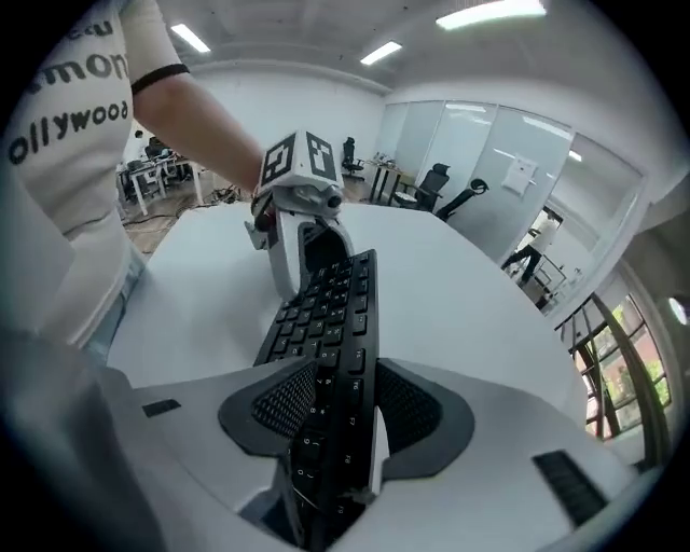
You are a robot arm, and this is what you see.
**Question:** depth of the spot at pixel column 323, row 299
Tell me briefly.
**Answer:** Close to 15.4 cm.

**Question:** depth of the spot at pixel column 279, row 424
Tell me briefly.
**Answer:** Close to 6.6 cm.

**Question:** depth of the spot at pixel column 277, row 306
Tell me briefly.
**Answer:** Close to 22.8 cm.

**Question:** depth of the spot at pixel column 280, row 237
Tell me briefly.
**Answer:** Close to 15.2 cm.

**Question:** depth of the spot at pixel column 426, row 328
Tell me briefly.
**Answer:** Close to 25.7 cm.

